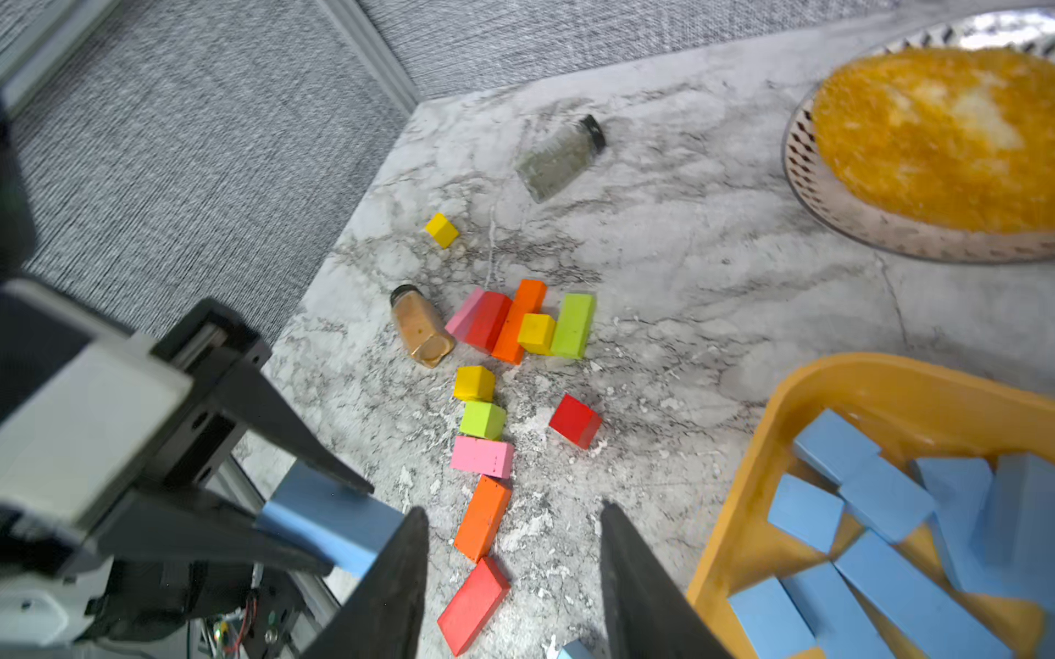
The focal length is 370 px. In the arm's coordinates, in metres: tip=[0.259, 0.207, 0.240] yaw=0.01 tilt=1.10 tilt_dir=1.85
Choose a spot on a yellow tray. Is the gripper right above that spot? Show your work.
Yellow tray: at (928, 410)
Going straight down, the gripper lands at: (662, 559)
Error right in the image: about 0.166 m
Error up in the image: about 0.066 m
Image right, in the arm's axes = (cos(yaw), sin(yaw)) = (cos(0.01), sin(0.01)) = (1.000, 0.010)
Image up, in the arm's axes = (-sin(yaw), cos(yaw)) = (-0.010, 1.000)
Move = error right * image right + error up * image up = 0.166 * (1.000, 0.010) + 0.066 * (-0.010, 1.000) = (0.165, 0.068) m
Goal = tip + move = (0.259, 0.207) + (0.165, 0.068) = (0.424, 0.275) m
Distance to move = sqrt(0.165^2 + 0.068^2) = 0.178 m
Lined up (within 0.02 m)? 0.178 >= 0.02, so no
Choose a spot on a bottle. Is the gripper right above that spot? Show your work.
Bottle: at (547, 168)
Going straight down, the gripper lands at: (662, 559)
Error right in the image: about -0.050 m
Error up in the image: about 0.384 m
Image right, in the arm's axes = (cos(yaw), sin(yaw)) = (cos(0.01), sin(0.01)) = (1.000, 0.010)
Image up, in the arm's axes = (-sin(yaw), cos(yaw)) = (-0.010, 1.000)
Move = error right * image right + error up * image up = -0.050 * (1.000, 0.010) + 0.384 * (-0.010, 1.000) = (-0.054, 0.384) m
Goal = tip + move = (0.259, 0.207) + (-0.054, 0.384) = (0.205, 0.591) m
Distance to move = sqrt((-0.054)^2 + 0.384^2) = 0.388 m
Lined up (within 0.02 m)? 0.388 >= 0.02, so no
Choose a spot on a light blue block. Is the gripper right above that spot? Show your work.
Light blue block: at (804, 511)
Going straight down, the gripper lands at: (662, 559)
Error right in the image: about 0.088 m
Error up in the image: about 0.020 m
Image right, in the arm's axes = (cos(yaw), sin(yaw)) = (cos(0.01), sin(0.01)) = (1.000, 0.010)
Image up, in the arm's axes = (-sin(yaw), cos(yaw)) = (-0.010, 1.000)
Move = error right * image right + error up * image up = 0.088 * (1.000, 0.010) + 0.020 * (-0.010, 1.000) = (0.088, 0.021) m
Goal = tip + move = (0.259, 0.207) + (0.088, 0.021) = (0.347, 0.228) m
Distance to move = sqrt(0.088^2 + 0.021^2) = 0.090 m
Lined up (within 0.02 m)? 0.090 >= 0.02, so no
